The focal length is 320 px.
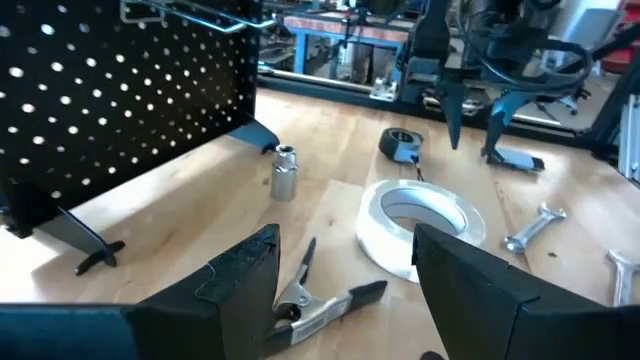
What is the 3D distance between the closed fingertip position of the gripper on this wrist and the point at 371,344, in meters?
0.15

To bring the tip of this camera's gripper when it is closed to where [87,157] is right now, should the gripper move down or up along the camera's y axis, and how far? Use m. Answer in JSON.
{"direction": "up", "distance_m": 0.042}

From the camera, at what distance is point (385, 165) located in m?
0.46

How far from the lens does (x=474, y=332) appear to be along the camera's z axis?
0.07m

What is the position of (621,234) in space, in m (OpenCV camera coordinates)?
(0.355, 0.061, 0.380)

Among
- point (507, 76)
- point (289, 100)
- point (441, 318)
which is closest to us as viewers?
point (441, 318)

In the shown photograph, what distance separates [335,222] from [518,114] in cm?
58.0

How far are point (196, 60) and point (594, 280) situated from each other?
1.522ft

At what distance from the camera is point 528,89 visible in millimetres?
349

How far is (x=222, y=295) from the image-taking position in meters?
0.06

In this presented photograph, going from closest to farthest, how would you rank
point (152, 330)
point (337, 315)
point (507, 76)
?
point (152, 330)
point (337, 315)
point (507, 76)

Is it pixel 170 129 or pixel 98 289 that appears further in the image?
pixel 170 129

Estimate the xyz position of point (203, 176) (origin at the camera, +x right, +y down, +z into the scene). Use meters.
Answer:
(-0.140, -0.008, 0.381)

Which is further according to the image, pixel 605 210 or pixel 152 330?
pixel 605 210

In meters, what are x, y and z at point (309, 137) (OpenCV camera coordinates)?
(-0.020, -0.073, 0.518)

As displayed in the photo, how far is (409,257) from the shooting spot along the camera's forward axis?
26.3cm

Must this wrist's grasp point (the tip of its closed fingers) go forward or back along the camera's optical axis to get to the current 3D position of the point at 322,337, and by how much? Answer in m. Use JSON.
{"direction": "forward", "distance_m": 0.113}

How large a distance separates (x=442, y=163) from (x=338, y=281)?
300 millimetres

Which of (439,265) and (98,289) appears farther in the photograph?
(98,289)

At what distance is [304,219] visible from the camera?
33.4cm

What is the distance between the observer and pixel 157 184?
356 mm

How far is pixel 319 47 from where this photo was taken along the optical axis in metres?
2.07

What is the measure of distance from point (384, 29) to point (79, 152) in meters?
1.74

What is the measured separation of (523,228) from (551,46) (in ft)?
0.64

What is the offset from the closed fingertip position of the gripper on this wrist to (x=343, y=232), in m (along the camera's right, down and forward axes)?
(0.011, 0.030, 0.214)

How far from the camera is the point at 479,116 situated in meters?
0.64

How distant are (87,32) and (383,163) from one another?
358 mm
